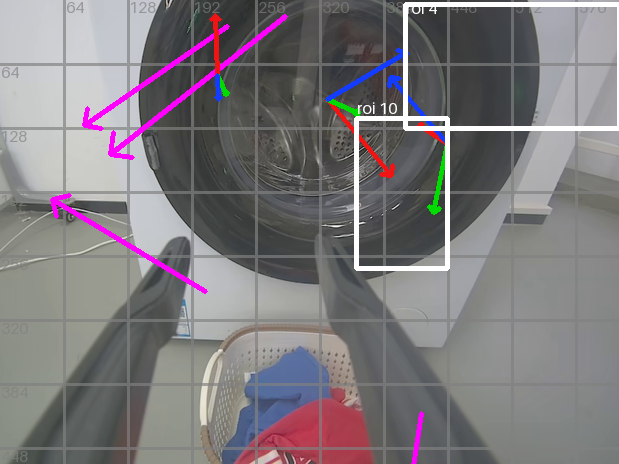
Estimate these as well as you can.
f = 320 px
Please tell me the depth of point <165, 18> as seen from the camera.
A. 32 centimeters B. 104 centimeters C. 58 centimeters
A.

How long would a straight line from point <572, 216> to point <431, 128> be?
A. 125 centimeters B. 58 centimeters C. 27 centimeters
A.

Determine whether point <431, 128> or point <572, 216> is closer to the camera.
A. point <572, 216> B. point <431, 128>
B.

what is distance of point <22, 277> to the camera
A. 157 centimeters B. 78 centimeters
B.

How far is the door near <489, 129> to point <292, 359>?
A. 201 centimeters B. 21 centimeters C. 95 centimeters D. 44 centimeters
D.

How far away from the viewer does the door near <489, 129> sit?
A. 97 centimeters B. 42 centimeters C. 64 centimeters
B.

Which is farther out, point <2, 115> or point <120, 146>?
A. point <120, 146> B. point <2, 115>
B.

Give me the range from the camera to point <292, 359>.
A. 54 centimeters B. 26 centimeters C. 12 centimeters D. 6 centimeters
A.

